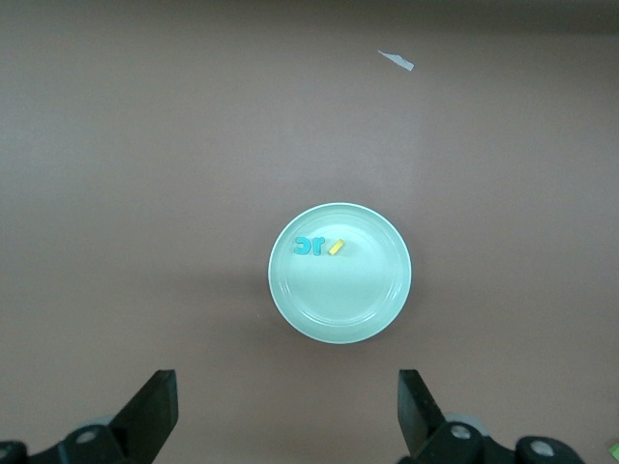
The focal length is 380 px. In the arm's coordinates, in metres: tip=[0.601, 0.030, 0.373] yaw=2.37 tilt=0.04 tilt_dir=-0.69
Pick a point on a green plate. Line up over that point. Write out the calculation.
Green plate: at (340, 295)
Going straight down, the gripper lands at: (316, 255)
Error right in the picture ≈ 0.034 m
Error up in the picture ≈ -0.058 m
Picture right, in the arm's axes = (cos(yaw), sin(yaw)) = (cos(2.37), sin(2.37)) = (-0.717, 0.697)
Picture up, in the arm's axes = (-sin(yaw), cos(yaw)) = (-0.697, -0.717)
Move = error right · picture right + error up · picture up = 0.034 · (-0.717, 0.697) + (-0.058) · (-0.697, -0.717) = (0.016, 0.065) m
Target = tip + move = (0.601, 0.030) + (0.016, 0.065) = (0.617, 0.095) m
Length of the move = √(0.016² + 0.065²) = 0.067 m
Lined up before the move (within 0.02 m)? 0.067 ≥ 0.02, so no
